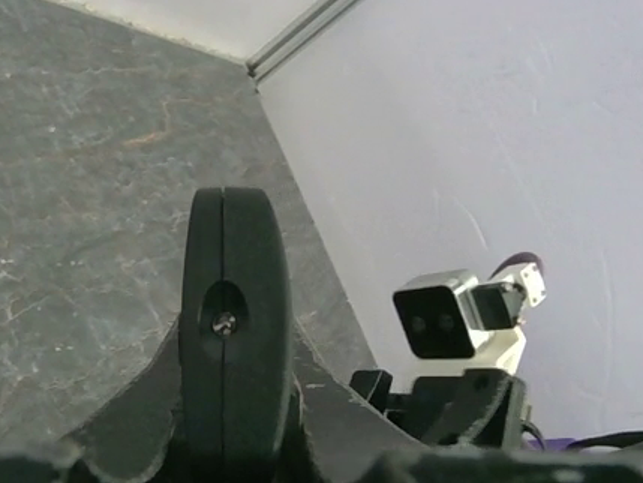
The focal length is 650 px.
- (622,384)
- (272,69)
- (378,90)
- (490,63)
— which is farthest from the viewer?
(272,69)

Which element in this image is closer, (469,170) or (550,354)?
(550,354)

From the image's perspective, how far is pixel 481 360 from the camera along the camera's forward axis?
328mm

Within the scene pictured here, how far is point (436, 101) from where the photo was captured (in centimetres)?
83.6

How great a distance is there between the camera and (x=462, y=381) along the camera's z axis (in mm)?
296

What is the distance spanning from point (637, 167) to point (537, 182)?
10.2 cm

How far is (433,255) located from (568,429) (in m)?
0.250

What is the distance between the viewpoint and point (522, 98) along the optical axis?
78.3 cm

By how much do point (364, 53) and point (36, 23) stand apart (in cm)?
44.3

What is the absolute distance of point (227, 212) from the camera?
0.082 m

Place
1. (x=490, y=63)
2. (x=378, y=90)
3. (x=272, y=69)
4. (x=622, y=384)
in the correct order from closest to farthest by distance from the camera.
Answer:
(x=622, y=384)
(x=490, y=63)
(x=378, y=90)
(x=272, y=69)

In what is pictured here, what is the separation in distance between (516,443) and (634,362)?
504 millimetres

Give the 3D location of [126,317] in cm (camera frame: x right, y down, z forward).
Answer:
(-16.1, 6.2, 51.8)

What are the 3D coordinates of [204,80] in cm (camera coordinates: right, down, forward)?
(-14.8, -20.2, 79.8)

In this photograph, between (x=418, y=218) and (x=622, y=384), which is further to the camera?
(x=418, y=218)

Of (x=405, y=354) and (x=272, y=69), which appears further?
(x=272, y=69)

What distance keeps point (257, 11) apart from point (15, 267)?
1.753 feet

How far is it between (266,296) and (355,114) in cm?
83.6

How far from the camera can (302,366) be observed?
0.370 feet

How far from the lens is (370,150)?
2.892 ft

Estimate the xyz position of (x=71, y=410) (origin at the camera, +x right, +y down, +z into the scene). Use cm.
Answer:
(-17.6, 11.9, 43.7)

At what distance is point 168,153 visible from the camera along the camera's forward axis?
0.668 m

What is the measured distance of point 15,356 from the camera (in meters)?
0.421
